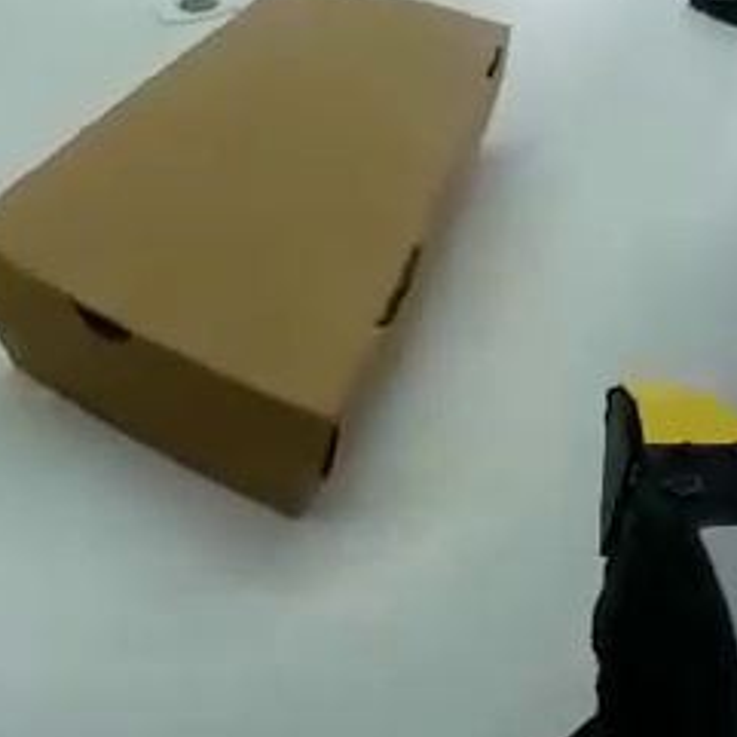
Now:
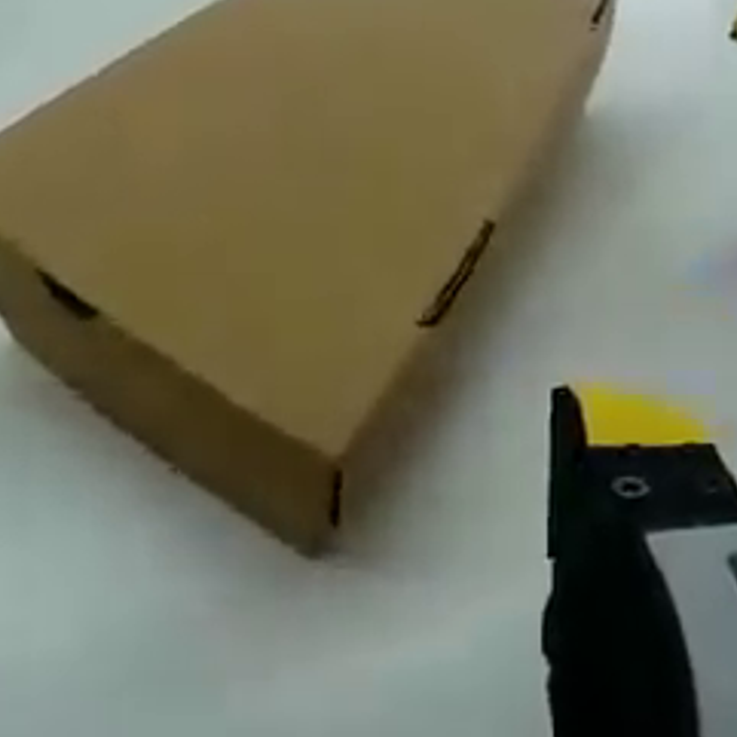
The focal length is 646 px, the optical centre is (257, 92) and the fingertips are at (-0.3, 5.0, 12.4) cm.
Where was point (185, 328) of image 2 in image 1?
[198, 337]
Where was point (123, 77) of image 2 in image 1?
[110, 136]
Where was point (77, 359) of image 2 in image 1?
[89, 372]
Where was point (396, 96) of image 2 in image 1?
[335, 154]
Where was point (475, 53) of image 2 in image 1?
[394, 115]
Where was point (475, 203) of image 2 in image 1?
[404, 230]
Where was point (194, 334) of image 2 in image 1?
[209, 343]
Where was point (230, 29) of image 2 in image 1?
[193, 90]
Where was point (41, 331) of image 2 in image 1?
[47, 353]
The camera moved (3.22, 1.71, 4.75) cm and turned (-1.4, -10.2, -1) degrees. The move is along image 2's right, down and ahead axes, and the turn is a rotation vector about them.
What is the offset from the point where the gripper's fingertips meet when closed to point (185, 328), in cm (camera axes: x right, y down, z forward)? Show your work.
In image 1: (198, 337)
Lens distortion: small
With the camera's turn undone = (198, 337) rotated by (1.4, 10.2, 1) degrees = (309, 319)
Shift in x = 309 − 185 = 124 px
Pixels from centre = 309 − 257 = 52 px
Depth = (focal length × move right − pixels from centre × move ahead) ÷ shift = (646 × 3.22 − 52 × 4.75) ÷ 124 = (2080.12 − 247) ÷ 124 = 1833.12 ÷ 124 = 14.8 cm
Right of the camera ≈ -1.7 cm
Down from the camera ≈ 5.7 cm
From the fingertips = (right, down, depth) − fingertips = (-1.7, 5.7, 14.8) − (-0.3, 5.0, 12.4) = (-1.4, 0.7, 2.4) cm
If I closed now, would that point be between the fingertips? no
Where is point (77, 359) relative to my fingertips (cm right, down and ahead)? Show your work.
In image 1: (89, 372)
Lens distortion: noticeable, but triangulation still works here
With the camera's turn undone = (89, 372) rotated by (1.4, 10.2, 1) degrees = (204, 344)
Shift in x = 204 − 77 = 127 px
Pixels from centre = 204 − 257 = -53 px
Depth = (focal length × move right − pixels from centre × move ahead) ÷ shift = (646 × 3.22 − (-53) × 4.75) ÷ 127 = (2080.12 − (-251.75)) ÷ 127 = 2331.87 ÷ 127 = 18.4 cm
Right of the camera ≈ -5.6 cm
Down from the camera ≈ 8.3 cm
From the fingertips = (right, down, depth) − fingertips = (-5.6, 8.3, 18.4) − (-0.3, 5.0, 12.4) = (-5.3, 3.3, 6.0) cm
If I closed now, would that point be between the fingertips? no
